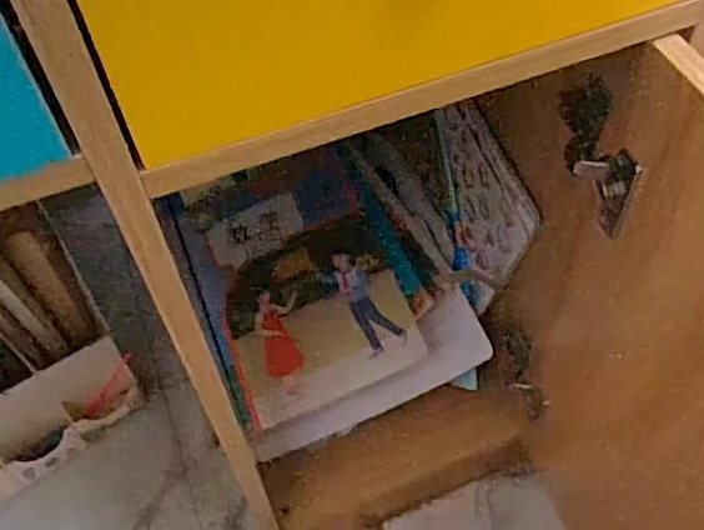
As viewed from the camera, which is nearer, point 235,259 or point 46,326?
point 235,259

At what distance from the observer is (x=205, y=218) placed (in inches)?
29.11

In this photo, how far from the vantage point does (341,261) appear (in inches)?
27.31

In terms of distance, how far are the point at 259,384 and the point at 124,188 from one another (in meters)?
0.419

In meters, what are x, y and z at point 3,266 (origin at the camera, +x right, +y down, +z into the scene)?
(-0.378, 0.002, 0.756)

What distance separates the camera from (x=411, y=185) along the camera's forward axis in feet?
2.334

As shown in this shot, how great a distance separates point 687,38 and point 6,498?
2.582ft

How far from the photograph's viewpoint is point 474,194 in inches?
25.16

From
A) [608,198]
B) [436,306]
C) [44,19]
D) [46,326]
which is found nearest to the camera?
[44,19]

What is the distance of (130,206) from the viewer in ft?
0.929

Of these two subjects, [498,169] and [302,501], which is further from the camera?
[302,501]

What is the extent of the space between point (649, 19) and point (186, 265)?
51.6 cm

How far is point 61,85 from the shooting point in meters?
0.233

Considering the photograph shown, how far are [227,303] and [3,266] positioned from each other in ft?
0.850

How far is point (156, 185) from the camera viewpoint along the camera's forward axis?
0.286m

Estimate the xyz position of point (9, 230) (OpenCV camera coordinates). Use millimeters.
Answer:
(-373, -37, 759)

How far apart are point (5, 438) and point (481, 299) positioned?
1.728 feet

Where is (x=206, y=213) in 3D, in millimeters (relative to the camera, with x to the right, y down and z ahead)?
(-154, -55, 741)

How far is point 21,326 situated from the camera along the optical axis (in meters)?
0.778

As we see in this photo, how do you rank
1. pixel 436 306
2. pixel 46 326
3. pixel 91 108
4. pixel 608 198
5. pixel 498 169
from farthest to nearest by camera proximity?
pixel 46 326, pixel 436 306, pixel 498 169, pixel 608 198, pixel 91 108

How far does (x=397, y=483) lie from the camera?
745mm

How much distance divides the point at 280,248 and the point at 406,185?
144 millimetres

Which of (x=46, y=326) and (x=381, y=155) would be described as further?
(x=46, y=326)
